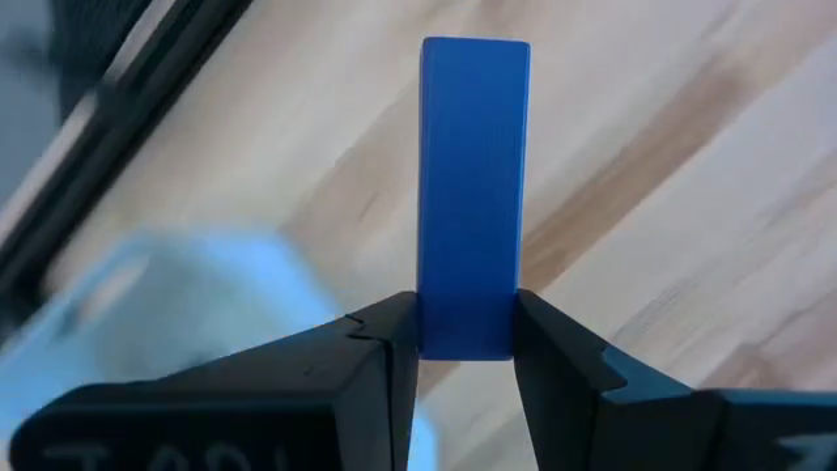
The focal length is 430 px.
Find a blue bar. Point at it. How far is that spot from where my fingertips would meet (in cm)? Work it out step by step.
Where the fingertips would meet: pixel (461, 314), depth ≈ 11.0 cm
Blue bar: pixel (475, 69), depth ≈ 9.8 cm
Ahead = object depth − fingertip depth = 9.8 − 11.0 = -1.2 cm
Right of the fingertips ≈ 0.2 cm
Down from the fingertips ≈ -5.8 cm
Distance = √(ahead² + right² + down²) = √((-1.2)² + 0.2² + (-5.8)²) = 5.9 cm
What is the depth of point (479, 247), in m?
0.100
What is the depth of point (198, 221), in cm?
26.0
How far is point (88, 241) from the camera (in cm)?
27.3
